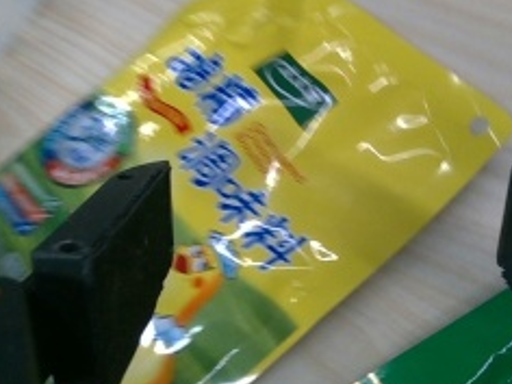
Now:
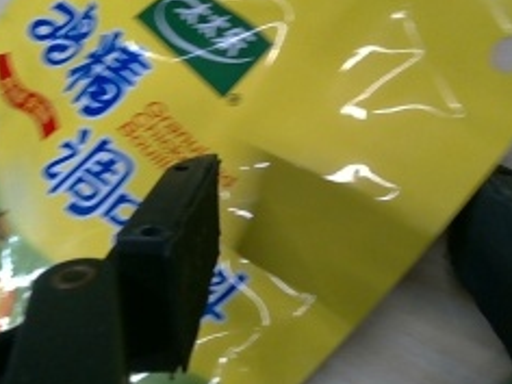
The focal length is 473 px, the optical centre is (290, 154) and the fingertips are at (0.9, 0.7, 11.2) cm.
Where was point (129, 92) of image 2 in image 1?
[242, 114]
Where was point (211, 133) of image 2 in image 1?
[291, 148]
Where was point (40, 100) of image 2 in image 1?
[175, 109]
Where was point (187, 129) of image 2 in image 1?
[275, 142]
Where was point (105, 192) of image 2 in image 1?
[218, 174]
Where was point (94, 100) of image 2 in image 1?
[217, 115]
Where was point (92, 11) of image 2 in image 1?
[217, 59]
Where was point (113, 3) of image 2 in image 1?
[235, 57]
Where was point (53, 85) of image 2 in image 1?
[185, 101]
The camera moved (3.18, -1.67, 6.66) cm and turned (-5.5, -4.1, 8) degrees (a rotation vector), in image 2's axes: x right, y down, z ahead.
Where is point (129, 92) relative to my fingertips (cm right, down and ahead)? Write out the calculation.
In image 1: (242, 114)
Lens distortion: small
With the camera's turn undone = (242, 114) rotated by (5.5, 4.1, -8) degrees = (267, 73)
Disparity in x = 267 - 129 = 138 px
Pixels from centre = 267 - 290 = -23 px
Depth = (focal length · move right - pixels from centre · move ahead) / disparity = (473 · 3.18 - (-23) · 6.66) / 138 = (1504.14 - (-153.18)) / 138 = 1657.32 / 138 = 12.0 cm
Right of the camera = (x - centre x) · depth / focal length = (129 - 290) · 12.0 / 473 = -4.1 cm
Down from the camera = (y - centre y) · depth / focal length = (92 - 154) · 12.0 / 473 = -1.6 cm
From the fingertips = (right, down, depth) - fingertips = (-4.1, -1.6, 12.0) - (0.9, 0.7, 11.2) = (-5.0, -2.3, 0.8) cm
Is that point where the fingertips would close? no
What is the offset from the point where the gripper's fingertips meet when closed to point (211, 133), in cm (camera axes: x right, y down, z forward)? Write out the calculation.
In image 1: (291, 148)
Lens distortion: small
With the camera's turn undone = (291, 148) rotated by (5.5, 4.1, -8) degrees = (321, 100)
Disparity in x = 321 - 211 = 110 px
Pixels from centre = 321 - 290 = 31 px
Depth = (focal length · move right - pixels from centre · move ahead) / disparity = (473 · 3.18 - 31 · 6.66) / 110 = (1504.14 - 206.46) / 110 = 1297.68 / 110 = 11.8 cm
Right of the camera = (x - centre x) · depth / focal length = (211 - 290) · 11.8 / 473 = -2.0 cm
Down from the camera = (y - centre y) · depth / focal length = (133 - 154) · 11.8 / 473 = -0.5 cm
From the fingertips = (right, down, depth) - fingertips = (-2.0, -0.5, 11.8) - (0.9, 0.7, 11.2) = (-2.9, -1.2, 0.6) cm
Is that point where the fingertips would close? maybe
